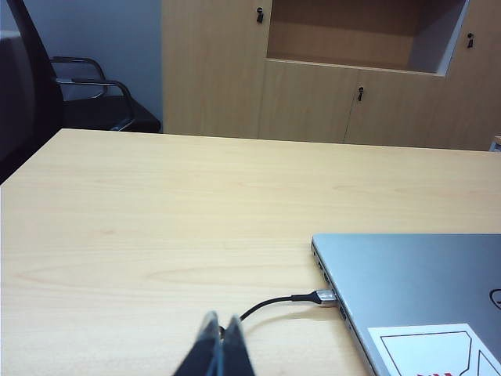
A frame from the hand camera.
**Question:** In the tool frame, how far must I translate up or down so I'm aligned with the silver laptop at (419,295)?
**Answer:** Down 163 mm.

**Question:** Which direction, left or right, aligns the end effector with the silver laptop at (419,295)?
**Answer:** Right.

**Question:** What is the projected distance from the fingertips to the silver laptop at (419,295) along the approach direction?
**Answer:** Roughly 174 mm.

